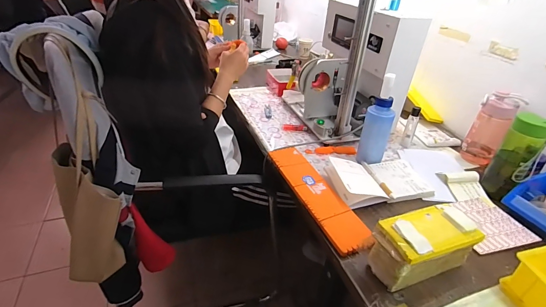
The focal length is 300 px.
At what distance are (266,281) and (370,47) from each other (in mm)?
880

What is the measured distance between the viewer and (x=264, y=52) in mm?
1530

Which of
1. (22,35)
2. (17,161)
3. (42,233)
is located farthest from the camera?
(17,161)

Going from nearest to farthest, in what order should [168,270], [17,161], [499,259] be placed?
[499,259] → [168,270] → [17,161]

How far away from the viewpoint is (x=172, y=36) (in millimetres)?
622

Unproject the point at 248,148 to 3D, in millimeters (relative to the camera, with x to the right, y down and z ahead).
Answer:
(-80, -16, 984)

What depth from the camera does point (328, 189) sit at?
668mm

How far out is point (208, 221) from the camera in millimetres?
818

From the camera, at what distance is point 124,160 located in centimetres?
68.5

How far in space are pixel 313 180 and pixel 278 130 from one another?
26.4cm

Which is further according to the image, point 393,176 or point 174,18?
point 393,176

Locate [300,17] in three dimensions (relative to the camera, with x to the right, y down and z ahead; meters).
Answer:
(0.159, -0.791, 1.736)

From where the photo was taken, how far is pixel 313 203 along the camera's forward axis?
2.072 feet

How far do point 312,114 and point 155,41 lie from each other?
1.598 feet

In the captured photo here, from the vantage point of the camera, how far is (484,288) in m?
0.482

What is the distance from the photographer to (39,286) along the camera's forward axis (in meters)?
1.135

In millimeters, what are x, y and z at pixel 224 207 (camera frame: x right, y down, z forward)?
(-135, 149, 828)

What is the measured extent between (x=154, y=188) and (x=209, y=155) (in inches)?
6.58

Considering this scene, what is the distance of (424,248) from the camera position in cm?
43.5

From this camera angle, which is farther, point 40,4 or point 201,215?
point 40,4

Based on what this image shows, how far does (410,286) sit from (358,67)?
0.498 metres

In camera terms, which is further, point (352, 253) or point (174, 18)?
point (174, 18)

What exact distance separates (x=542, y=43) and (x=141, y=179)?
0.993 m
